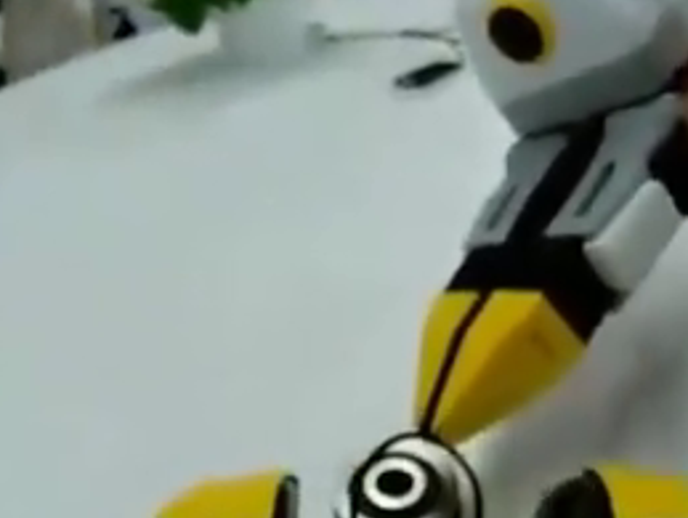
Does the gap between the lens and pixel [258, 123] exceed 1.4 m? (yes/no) No.
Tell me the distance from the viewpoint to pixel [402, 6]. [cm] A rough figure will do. 119 cm.
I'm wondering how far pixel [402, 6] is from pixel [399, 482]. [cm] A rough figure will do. 121 cm.
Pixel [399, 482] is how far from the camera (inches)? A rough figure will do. 7 in.
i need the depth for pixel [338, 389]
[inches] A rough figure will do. 10 in.
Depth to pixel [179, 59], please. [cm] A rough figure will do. 91 cm.
